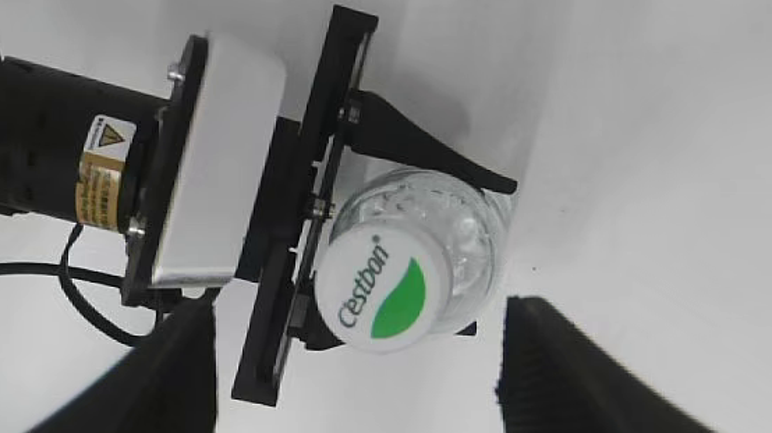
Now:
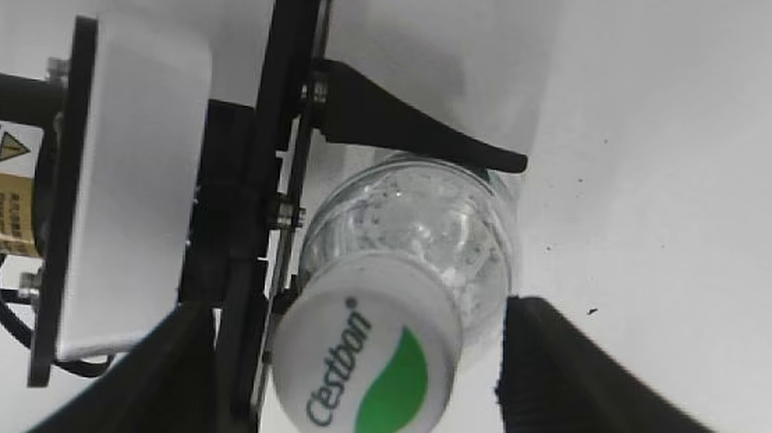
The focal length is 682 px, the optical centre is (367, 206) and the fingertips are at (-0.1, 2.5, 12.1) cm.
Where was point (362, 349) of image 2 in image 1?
[381, 272]
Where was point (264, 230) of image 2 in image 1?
[300, 220]
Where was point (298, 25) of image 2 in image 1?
[341, 62]
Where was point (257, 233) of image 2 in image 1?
[295, 221]
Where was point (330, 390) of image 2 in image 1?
[356, 301]
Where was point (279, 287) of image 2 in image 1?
[304, 275]
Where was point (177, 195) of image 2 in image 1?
[252, 171]
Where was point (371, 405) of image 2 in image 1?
[384, 313]
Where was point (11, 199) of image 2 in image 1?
[105, 177]
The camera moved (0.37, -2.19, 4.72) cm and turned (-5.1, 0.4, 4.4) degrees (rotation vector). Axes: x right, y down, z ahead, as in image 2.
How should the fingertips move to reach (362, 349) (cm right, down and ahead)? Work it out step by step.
Match in image 1: (381, 272)
Lens distortion: small
Corrected for the turn = (381, 272) rotated by (5.1, -0.4, -4.4) degrees = (379, 210)
Disparity in y = 210 - 349 = -139 px
Pixels from centre = 210 - 206 = 4 px
Depth = (focal length × move down - pixels from centre × move ahead) / disparity = (682 × (-2.19) - 4 × 4.72) / (-139) = (-1493.58 - 18.88) / (-139) = -1512.46 / (-139) = 10.9 cm
Right of the camera = (x - centre x) × depth / focal length = (362 - 367) × 10.9 / 682 = -0.1 cm
Down from the camera = (y - centre y) × depth / focal length = (349 - 206) × 10.9 / 682 = 2.3 cm
Offset = (right, down, depth) - fingertips = (-0.1, 2.3, 10.9) - (-0.1, 2.5, 12.1) = (0.0, -0.2, -1.2) cm
Would closing now pinch that exact spot? yes
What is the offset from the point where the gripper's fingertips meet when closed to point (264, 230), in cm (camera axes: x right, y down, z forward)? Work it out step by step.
Match in image 1: (300, 220)
Lens distortion: small
Corrected for the turn = (300, 220) rotated by (5.1, -0.4, -4.4) degrees = (294, 165)
Disparity in y = 165 - 230 = -65 px
Pixels from centre = 165 - 206 = -41 px
Depth = (focal length × move down - pixels from centre × move ahead) / disparity = (682 × (-2.19) - (-41) × 4.72) / (-65) = (-1493.58 - (-193.52)) / (-65) = -1300.06 / (-65) = 20.0 cm
Right of the camera = (x - centre x) × depth / focal length = (264 - 367) × 20.0 / 682 = -3.0 cm
Down from the camera = (y - centre y) × depth / focal length = (230 - 206) × 20.0 / 682 = 0.7 cm
Offset = (right, down, depth) - fingertips = (-3.0, 0.7, 20.0) - (-0.1, 2.5, 12.1) = (-2.9, -1.8, 7.9) cm
Would closing now pinch that exact spot? no
